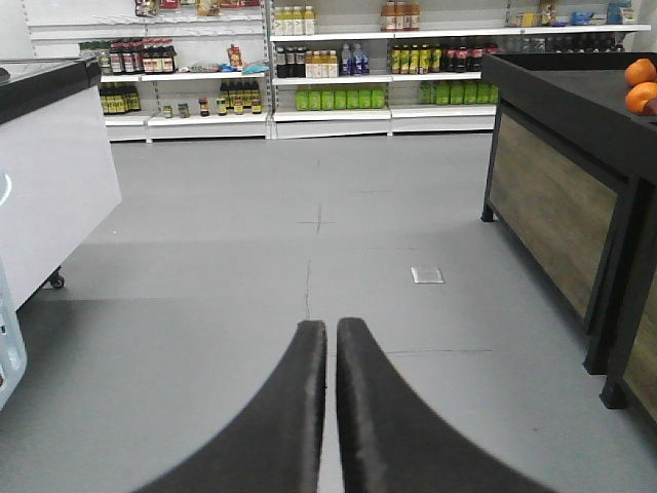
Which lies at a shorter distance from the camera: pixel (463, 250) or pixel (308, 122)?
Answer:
Pixel (463, 250)
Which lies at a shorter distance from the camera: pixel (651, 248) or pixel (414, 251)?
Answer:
Pixel (651, 248)
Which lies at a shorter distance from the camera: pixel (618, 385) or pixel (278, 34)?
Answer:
Pixel (618, 385)
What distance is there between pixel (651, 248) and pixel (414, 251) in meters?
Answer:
1.13 m
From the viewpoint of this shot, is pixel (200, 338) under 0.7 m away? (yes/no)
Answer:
No
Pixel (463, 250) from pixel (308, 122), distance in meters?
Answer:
2.07 m
